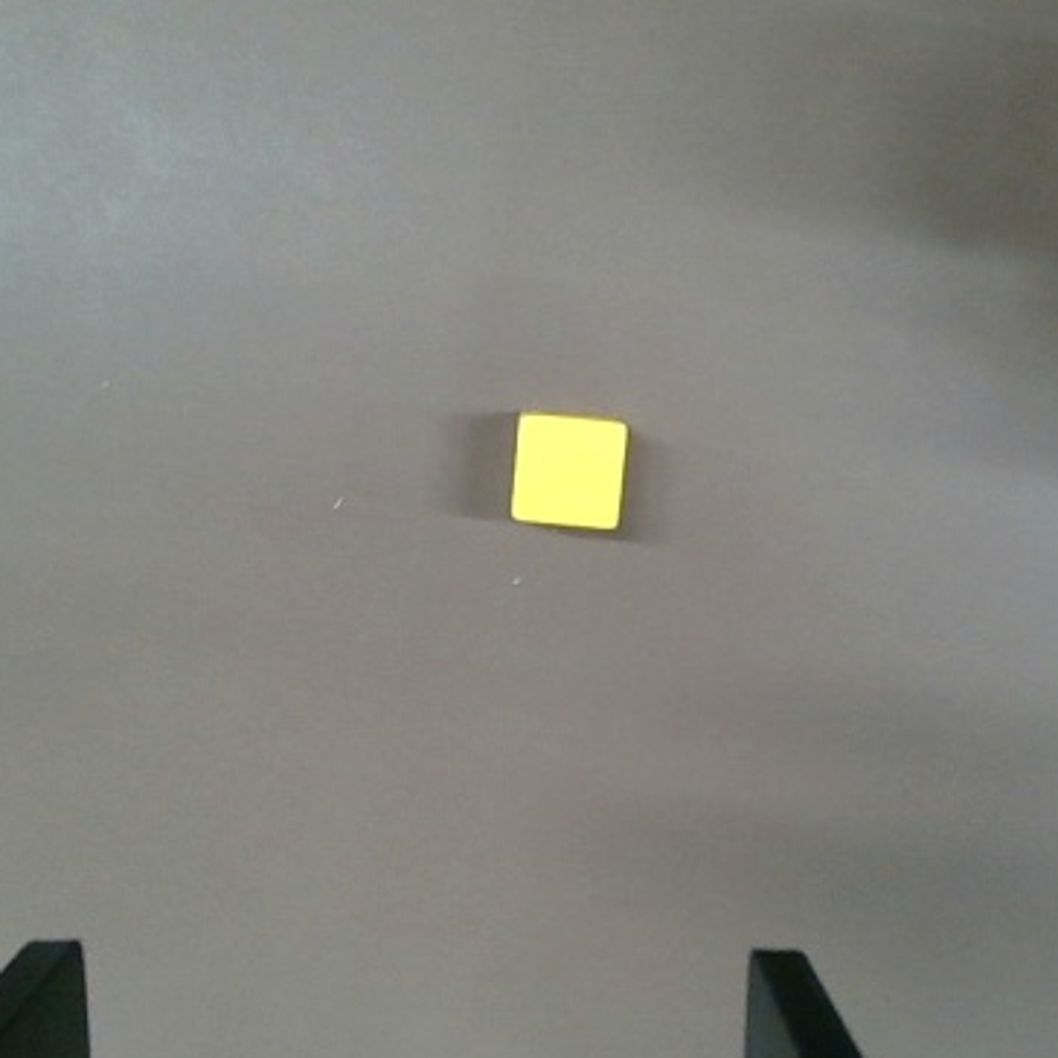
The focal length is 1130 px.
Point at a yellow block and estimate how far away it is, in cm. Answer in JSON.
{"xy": [568, 460], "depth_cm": 52.0}
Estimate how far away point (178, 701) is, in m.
0.595
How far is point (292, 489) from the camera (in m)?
0.574
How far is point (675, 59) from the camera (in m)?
0.533
